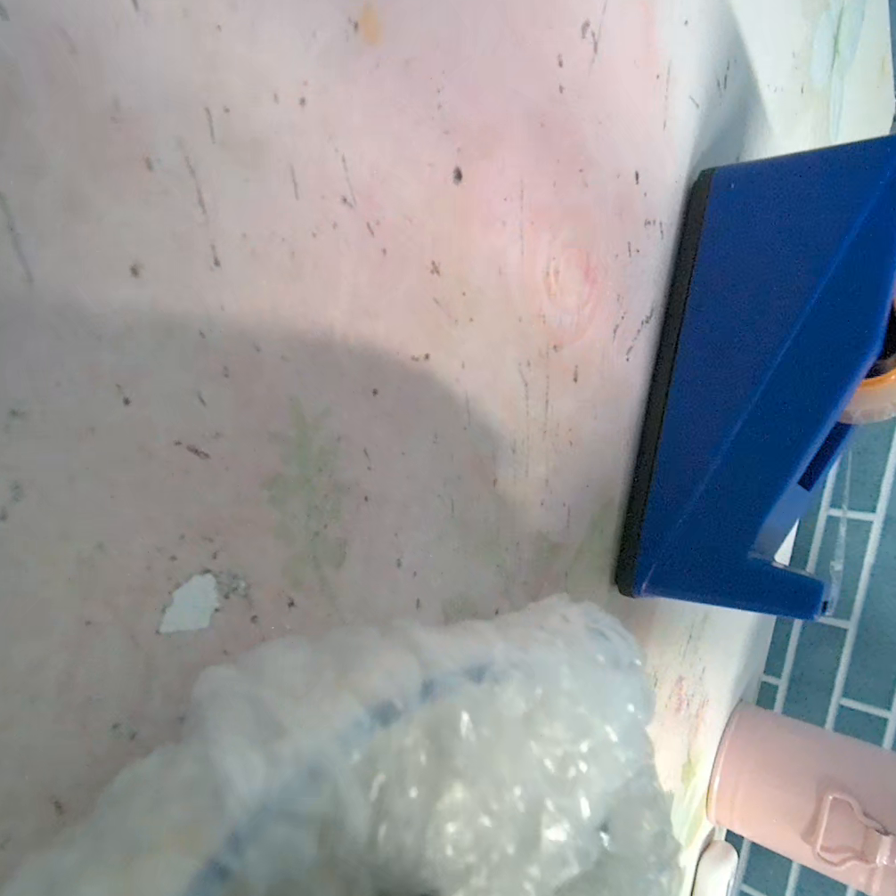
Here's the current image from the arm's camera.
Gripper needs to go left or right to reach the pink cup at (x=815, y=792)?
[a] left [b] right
b

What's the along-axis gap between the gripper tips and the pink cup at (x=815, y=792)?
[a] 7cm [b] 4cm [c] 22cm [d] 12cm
c

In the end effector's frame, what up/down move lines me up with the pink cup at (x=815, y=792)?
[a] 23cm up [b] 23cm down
b

